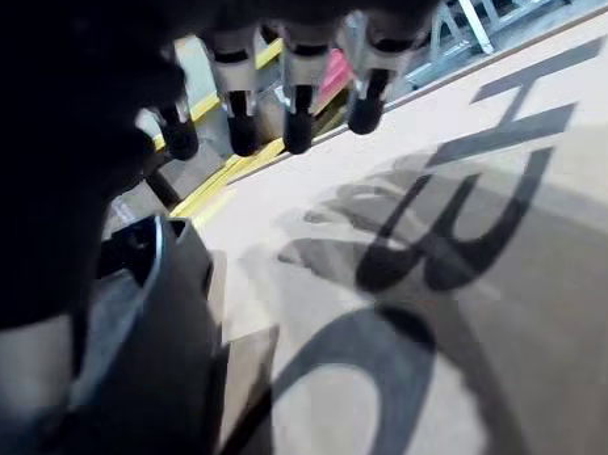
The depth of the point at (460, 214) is 4.6 inches.
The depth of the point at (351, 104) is 5.4 inches.
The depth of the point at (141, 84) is 2.3 inches.
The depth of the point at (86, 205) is 2.2 inches.
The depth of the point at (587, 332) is 2.8 inches.
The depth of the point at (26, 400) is 2.5 inches.
